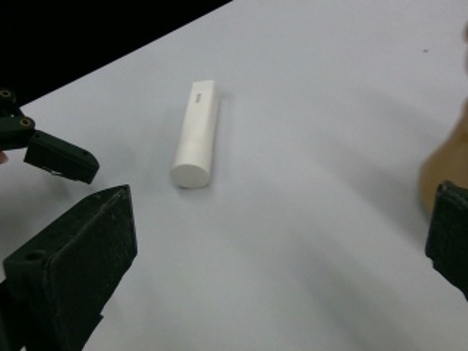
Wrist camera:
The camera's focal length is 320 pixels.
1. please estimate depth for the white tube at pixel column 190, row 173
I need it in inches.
Maybe 7.7 in.
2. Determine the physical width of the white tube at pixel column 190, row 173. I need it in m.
0.021 m wide.
